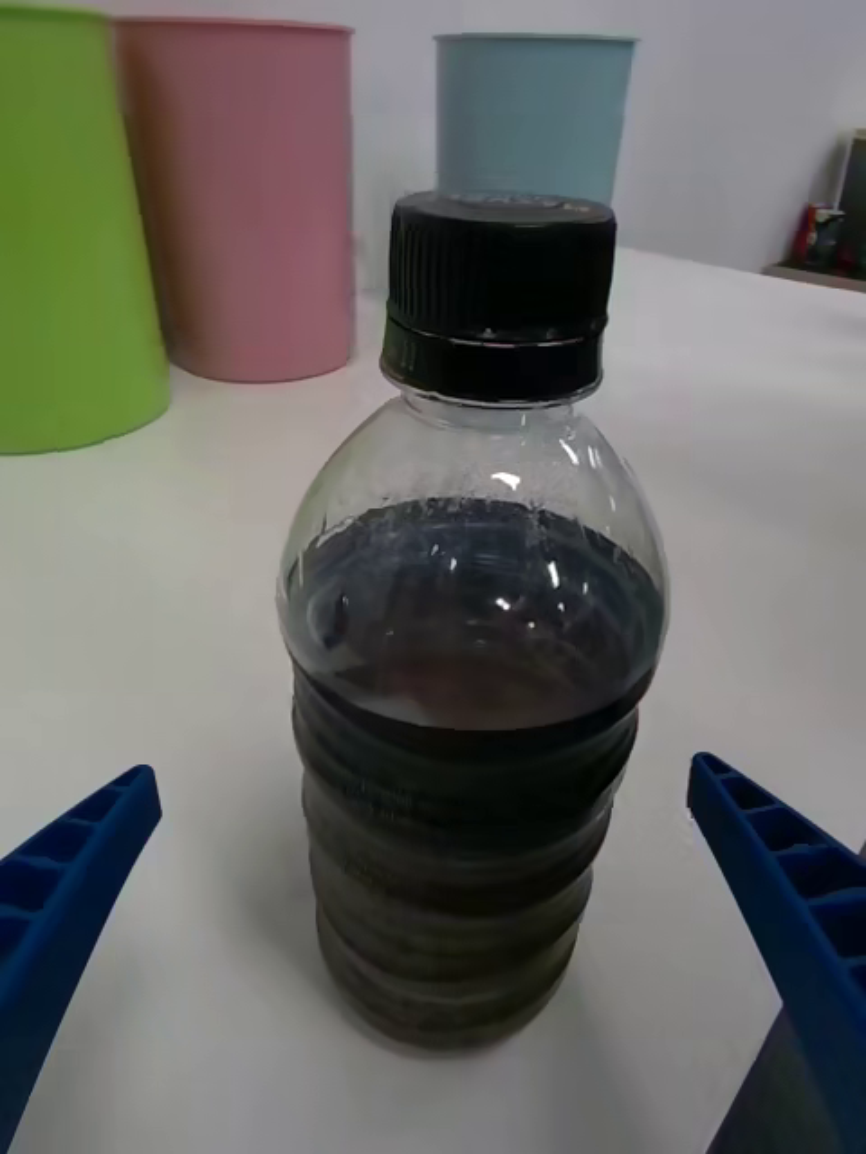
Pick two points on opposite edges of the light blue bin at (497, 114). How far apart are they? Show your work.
Actual size ≈ 14.8 cm
Opposite edges: (437, 108), (622, 121)
Size in pixels = √((622 − 437)² + (121 − 108)²) = 185 px
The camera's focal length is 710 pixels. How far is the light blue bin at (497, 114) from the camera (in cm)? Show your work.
Distance = focal length × actual size / size in pixels = 710 × 14.8 / 185 = 56.8 cm
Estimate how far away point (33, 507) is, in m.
0.386
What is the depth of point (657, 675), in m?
0.284
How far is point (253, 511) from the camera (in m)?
0.384
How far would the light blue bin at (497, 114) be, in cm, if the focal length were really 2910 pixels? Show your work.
Distance = focal length × actual size / size in pixels = 2910 × 14.8 / 185 = 232.8 cm
